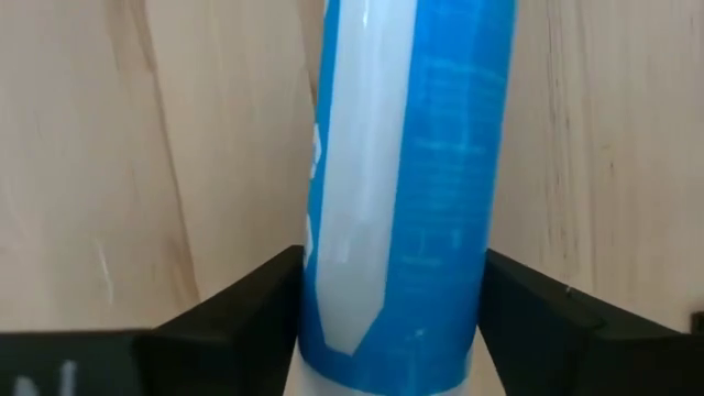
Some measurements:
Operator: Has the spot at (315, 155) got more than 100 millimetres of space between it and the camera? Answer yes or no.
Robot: no
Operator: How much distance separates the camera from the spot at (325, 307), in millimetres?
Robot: 82 millimetres
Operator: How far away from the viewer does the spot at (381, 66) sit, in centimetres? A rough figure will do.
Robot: 8 centimetres
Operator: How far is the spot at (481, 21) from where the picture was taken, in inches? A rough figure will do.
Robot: 3 inches
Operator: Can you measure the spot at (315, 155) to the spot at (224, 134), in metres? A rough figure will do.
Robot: 0.04 metres
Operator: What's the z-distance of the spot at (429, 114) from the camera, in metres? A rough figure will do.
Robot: 0.08 metres
